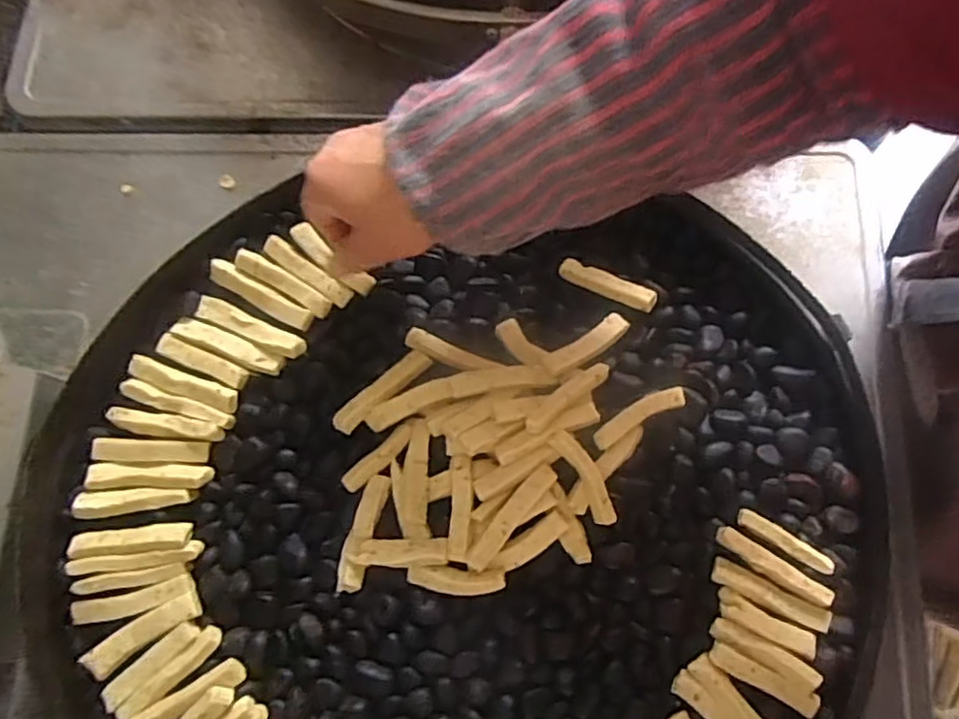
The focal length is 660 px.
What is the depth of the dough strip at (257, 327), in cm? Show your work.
Edges: (199, 302), (303, 352)
True span ≈ 8.2 cm
Span in pixels = √((303 - 199)² + (352 - 302)²) = 115 px
Distance = focal length × true span / span in pixels = 660 × 8.2 / 115 = 47.1 cm
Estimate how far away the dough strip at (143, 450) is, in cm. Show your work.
Edges: (90, 449), (209, 455)
True span ≈ 8.0 cm
Span in pixels = √((209 - 90)² + (455 - 449)²) = 119 px
Distance = focal length × true span / span in pixels = 660 × 8.0 / 119 = 44.4 cm
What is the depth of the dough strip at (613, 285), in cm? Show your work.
Edges: (559, 266), (655, 304)
True span ≈ 7.5 cm
Span in pixels = √((655 - 559)² + (304 - 266)²) = 103 px
Distance = focal length × true span / span in pixels = 660 × 7.5 / 103 = 48.1 cm
